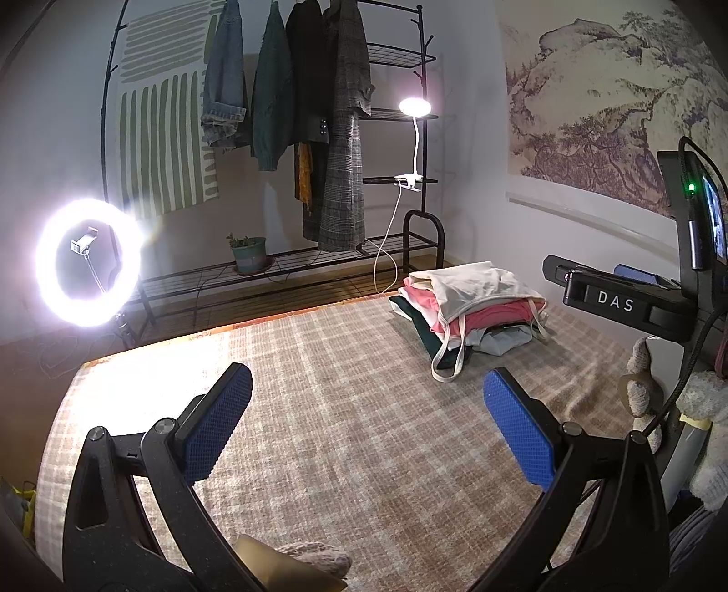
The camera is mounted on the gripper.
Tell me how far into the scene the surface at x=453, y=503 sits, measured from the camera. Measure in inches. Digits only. 8.7
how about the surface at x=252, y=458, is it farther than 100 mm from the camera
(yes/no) Yes.
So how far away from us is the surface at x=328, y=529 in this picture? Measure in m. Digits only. 0.199
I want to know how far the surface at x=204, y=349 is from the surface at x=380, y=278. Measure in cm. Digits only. 108.4
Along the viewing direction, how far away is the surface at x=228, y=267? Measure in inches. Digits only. 43.7
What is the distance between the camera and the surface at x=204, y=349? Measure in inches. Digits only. 18.5
